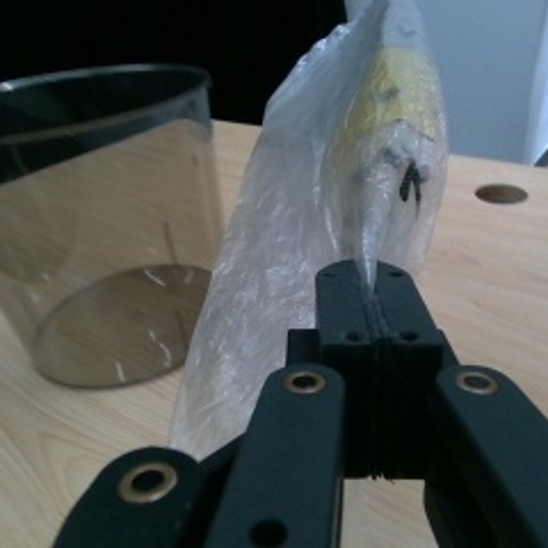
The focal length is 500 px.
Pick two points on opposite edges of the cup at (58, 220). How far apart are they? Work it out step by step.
Actual size ~ 20.2 cm
Endpoints: (44, 75), (75, 386)
Size in the image = sqrt((75 - 44)**2 + (386 - 75)**2) = 313 px
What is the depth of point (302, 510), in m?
0.049
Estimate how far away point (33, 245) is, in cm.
24.2
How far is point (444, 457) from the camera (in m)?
0.072
